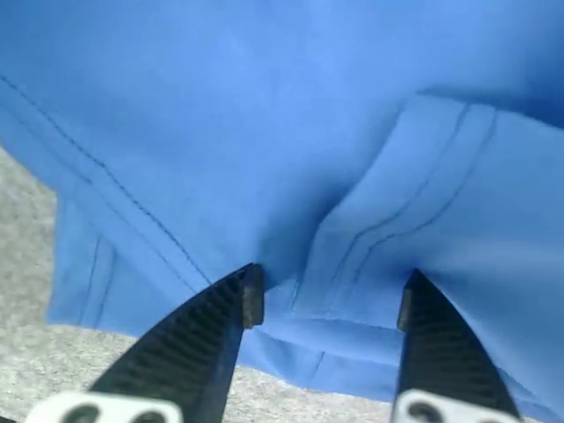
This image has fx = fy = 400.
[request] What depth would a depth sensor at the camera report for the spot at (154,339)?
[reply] It's roughly 0.094 m from the lens.
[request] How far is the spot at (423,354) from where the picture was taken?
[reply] Somewhere near 0.088 m.
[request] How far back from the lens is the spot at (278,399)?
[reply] 0.192 m.
